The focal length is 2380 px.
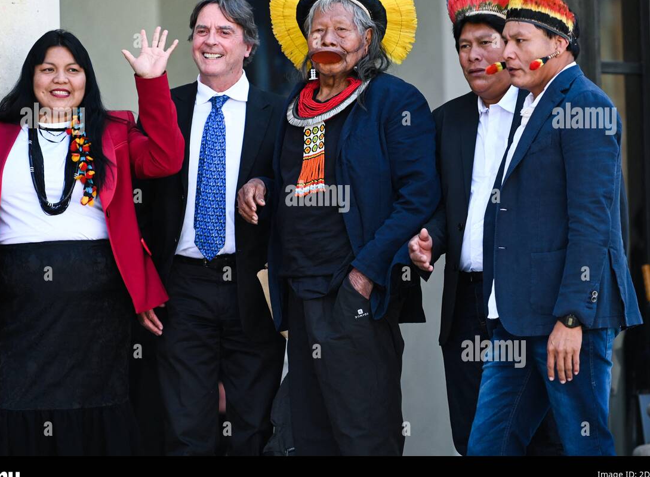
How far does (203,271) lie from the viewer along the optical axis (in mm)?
9476

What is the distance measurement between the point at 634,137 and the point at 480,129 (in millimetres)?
5149

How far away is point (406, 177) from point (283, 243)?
0.53 m

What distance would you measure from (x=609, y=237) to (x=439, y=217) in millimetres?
1353

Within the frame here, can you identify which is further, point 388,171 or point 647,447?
point 647,447

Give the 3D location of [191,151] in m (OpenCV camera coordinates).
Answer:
(-0.54, -0.35, 9.73)

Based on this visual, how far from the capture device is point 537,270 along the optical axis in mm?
7866

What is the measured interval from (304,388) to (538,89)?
63.4 inches

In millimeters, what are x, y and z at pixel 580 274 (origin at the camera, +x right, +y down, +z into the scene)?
(807, 113, 7535)

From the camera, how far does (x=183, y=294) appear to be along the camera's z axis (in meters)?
9.47

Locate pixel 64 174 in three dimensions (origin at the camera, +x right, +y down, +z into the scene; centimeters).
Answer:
(-97, -24, 886)

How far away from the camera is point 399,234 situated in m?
8.62

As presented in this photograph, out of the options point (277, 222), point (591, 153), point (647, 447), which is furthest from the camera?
point (647, 447)

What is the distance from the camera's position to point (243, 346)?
31.6 feet

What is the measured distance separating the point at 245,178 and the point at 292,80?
679 mm

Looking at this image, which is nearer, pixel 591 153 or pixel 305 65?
pixel 591 153

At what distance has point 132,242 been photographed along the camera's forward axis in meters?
9.03

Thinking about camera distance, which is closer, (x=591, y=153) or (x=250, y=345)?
(x=591, y=153)

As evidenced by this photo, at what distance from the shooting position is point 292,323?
9.05m

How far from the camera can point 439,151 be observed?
9.14m

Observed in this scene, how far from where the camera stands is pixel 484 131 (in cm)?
905

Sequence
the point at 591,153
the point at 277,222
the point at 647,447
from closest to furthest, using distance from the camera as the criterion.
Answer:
the point at 591,153 → the point at 277,222 → the point at 647,447

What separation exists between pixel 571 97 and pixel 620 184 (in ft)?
1.32
